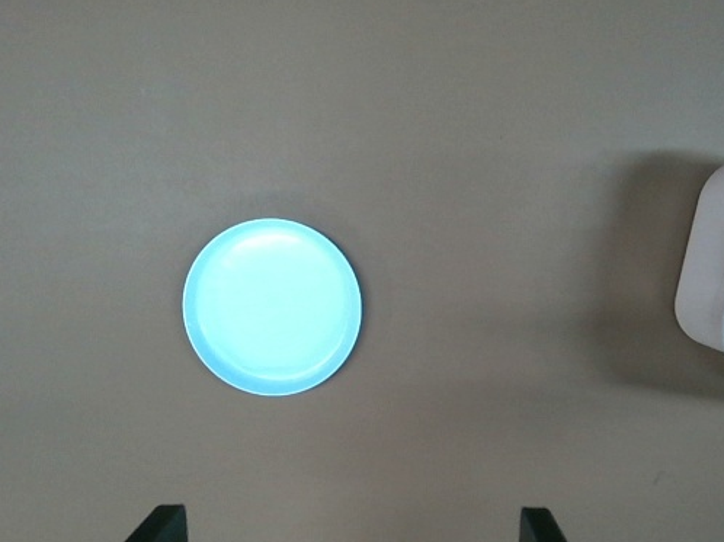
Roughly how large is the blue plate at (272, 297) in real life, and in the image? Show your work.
Physical size ≈ 18.6 cm
Edge pixels: (183, 307), (361, 307)
Size in the image = 361 - 183 = 178 px
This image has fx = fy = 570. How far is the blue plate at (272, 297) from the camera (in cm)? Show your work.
Depth = focal length * physical size / size in the image = 570 * 18.6 / 178 = 59.6 cm
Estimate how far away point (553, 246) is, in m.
0.603
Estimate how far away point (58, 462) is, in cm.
61.9
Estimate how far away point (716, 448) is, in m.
0.640
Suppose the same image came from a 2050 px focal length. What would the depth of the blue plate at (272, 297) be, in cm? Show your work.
Depth = focal length * physical size / size in the image = 2050 * 18.6 / 178 = 214.2 cm
